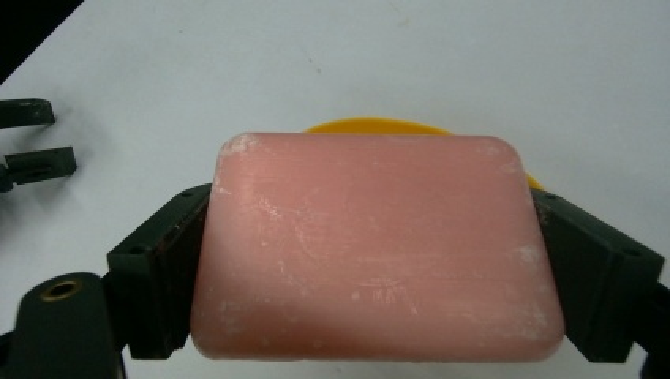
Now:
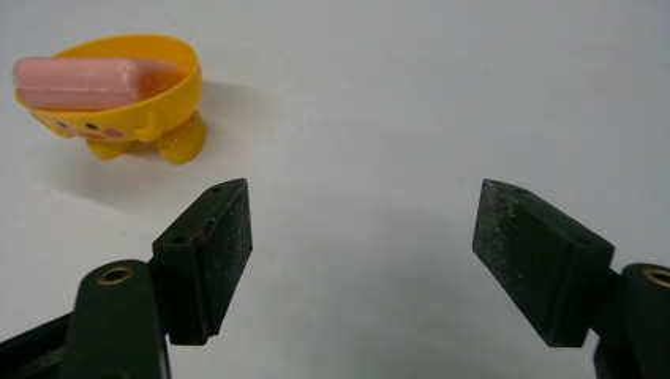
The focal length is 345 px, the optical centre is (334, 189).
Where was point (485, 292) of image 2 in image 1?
out of view
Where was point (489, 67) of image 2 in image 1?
out of view
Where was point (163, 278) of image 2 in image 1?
on the gripper
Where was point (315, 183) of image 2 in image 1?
out of view
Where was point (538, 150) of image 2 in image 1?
out of view
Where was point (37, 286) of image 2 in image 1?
out of view
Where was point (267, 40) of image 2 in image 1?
[569, 95]
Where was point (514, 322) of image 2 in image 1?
out of view
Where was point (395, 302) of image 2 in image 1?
out of view
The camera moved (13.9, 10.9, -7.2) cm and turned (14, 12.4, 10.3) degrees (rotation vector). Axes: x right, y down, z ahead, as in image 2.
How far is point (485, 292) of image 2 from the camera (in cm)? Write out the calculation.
Match in image 1: out of view, so can't triangulate
Depth: about 15.7 cm
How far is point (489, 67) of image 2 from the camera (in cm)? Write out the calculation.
Match in image 1: out of view, so can't triangulate
Depth: about 23.7 cm
